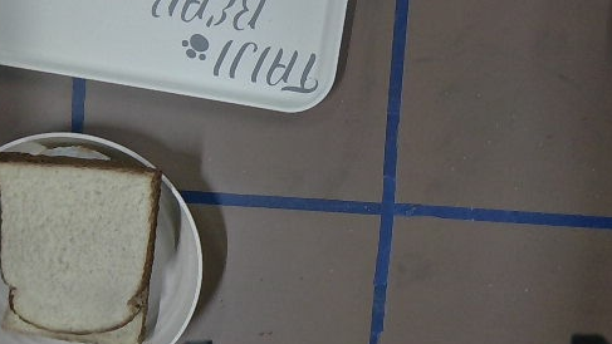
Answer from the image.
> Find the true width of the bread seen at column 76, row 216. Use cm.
10.6
